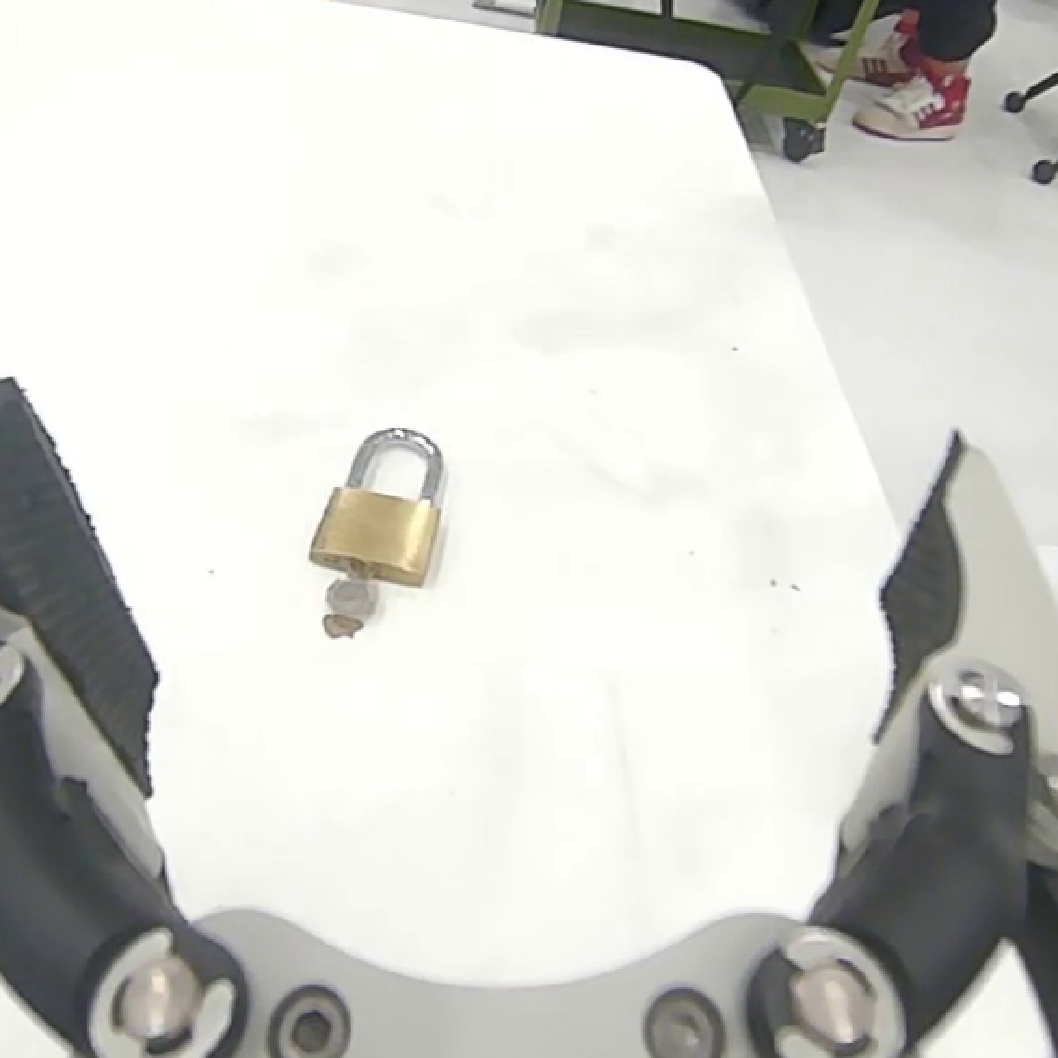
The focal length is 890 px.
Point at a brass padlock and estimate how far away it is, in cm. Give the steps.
Position in the image: (367, 532)
Endpoints: (337, 489), (437, 519)
Apparent size = sqrt((437 - 337)**2 + (519 - 489)**2) = 104 px
True size ~ 4.1 cm
Distance from the camera = focal length * true size / apparent size = 890 * 4.1 / 104 = 35.1 cm
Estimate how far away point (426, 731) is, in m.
0.297
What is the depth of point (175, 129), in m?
0.539
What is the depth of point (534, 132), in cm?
61.2
